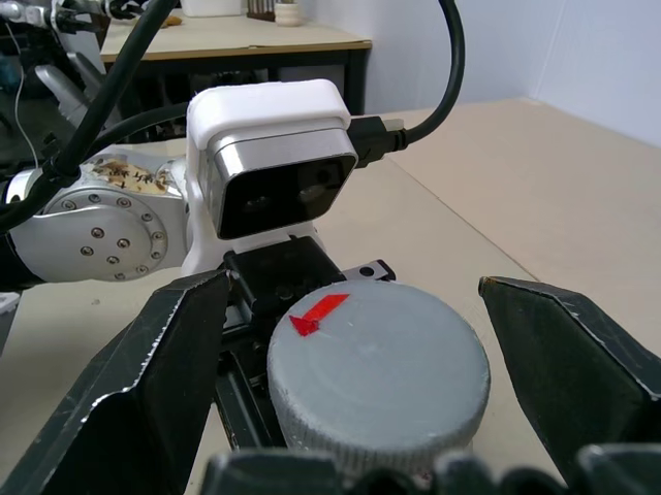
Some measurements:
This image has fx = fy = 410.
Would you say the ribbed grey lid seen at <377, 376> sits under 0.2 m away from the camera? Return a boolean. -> true
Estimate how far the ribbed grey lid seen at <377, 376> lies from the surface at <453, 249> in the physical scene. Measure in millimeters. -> ~304 mm
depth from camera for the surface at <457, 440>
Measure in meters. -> ~0.070 m
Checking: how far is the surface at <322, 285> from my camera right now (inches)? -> ~5.6 in
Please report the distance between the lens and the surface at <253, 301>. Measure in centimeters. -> ~13.4 cm
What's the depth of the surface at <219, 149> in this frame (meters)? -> ~0.109 m
